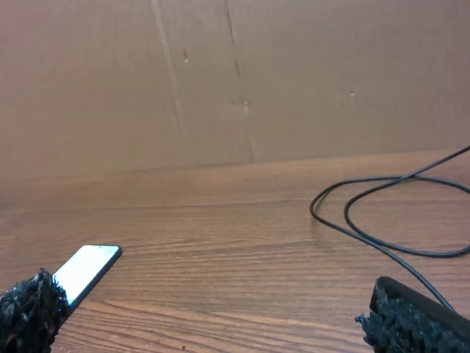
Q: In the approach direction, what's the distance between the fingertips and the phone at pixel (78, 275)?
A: 25.6 centimetres
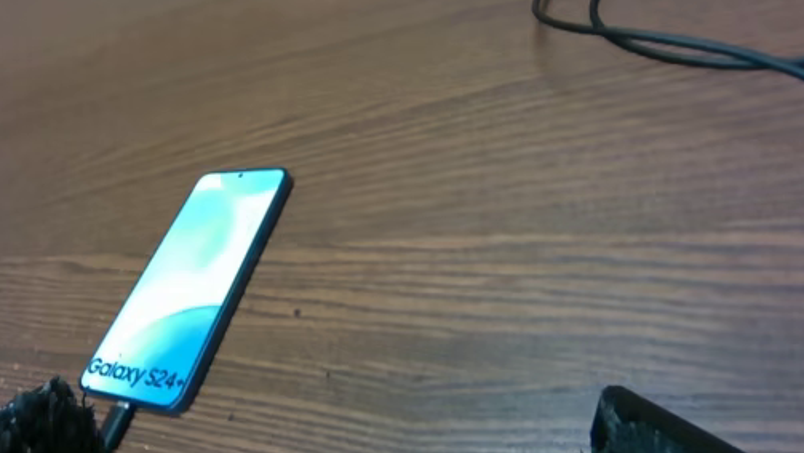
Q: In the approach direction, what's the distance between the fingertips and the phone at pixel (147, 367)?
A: 13.8 centimetres
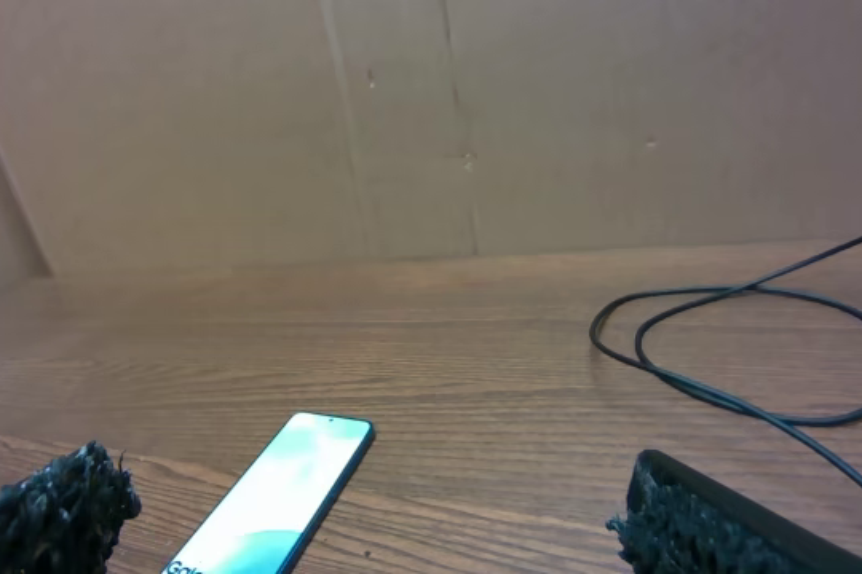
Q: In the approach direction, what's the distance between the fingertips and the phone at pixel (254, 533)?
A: 15.3 centimetres
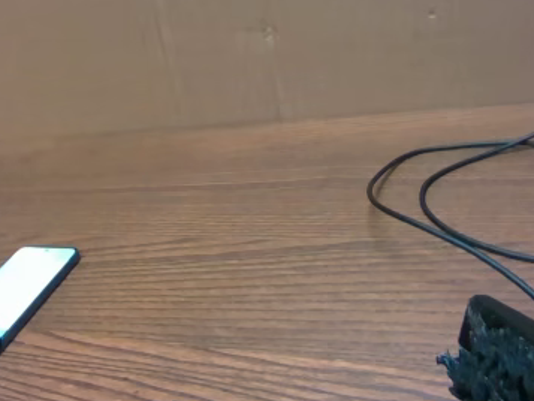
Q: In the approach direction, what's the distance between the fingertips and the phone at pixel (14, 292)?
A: 25.6 centimetres
